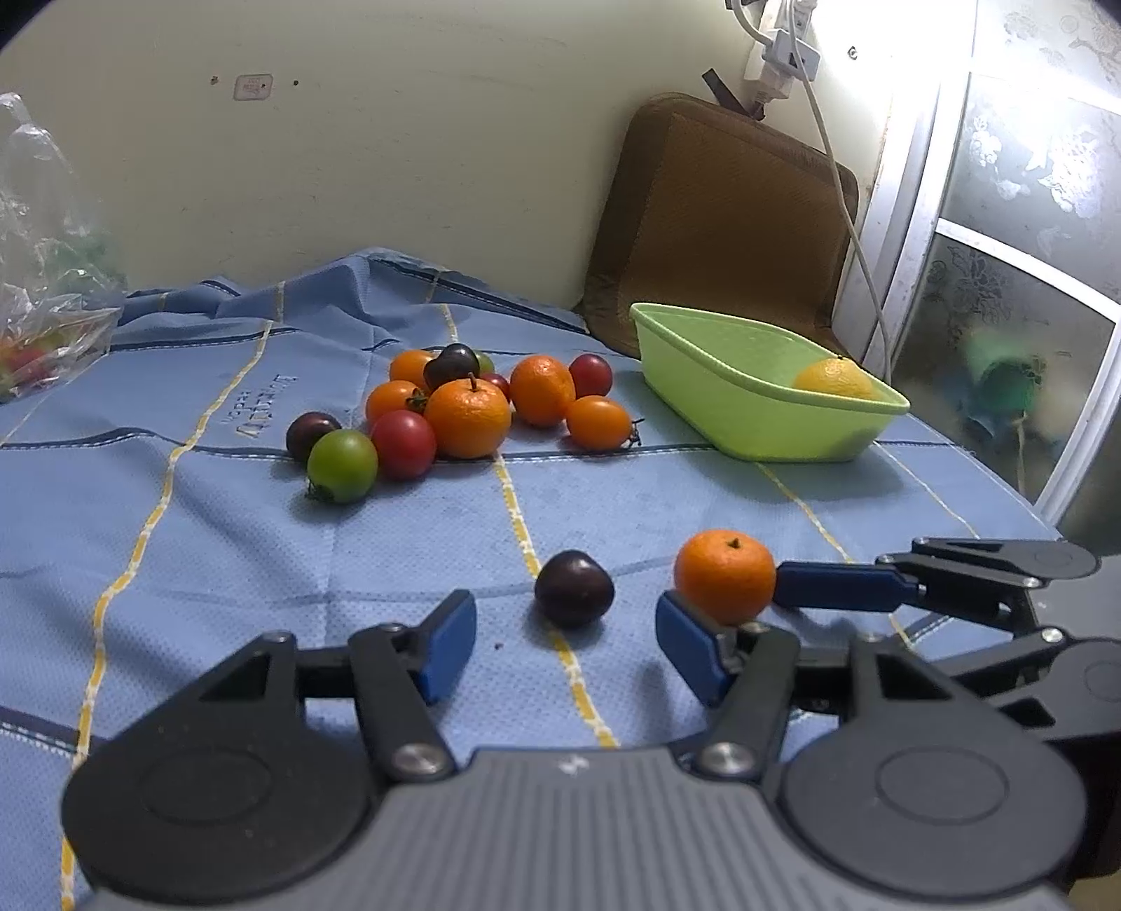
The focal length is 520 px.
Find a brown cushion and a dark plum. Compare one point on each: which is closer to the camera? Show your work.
Brown cushion: at (721, 218), depth ≈ 49.5 cm
Dark plum: at (574, 587), depth ≈ 16.0 cm
Comparison: 16.0 < 49.5
Answer: dark plum
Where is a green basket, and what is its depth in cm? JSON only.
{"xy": [753, 421], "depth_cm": 27.6}
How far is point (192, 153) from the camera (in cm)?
28.8
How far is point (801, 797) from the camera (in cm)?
4.6
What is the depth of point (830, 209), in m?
0.537
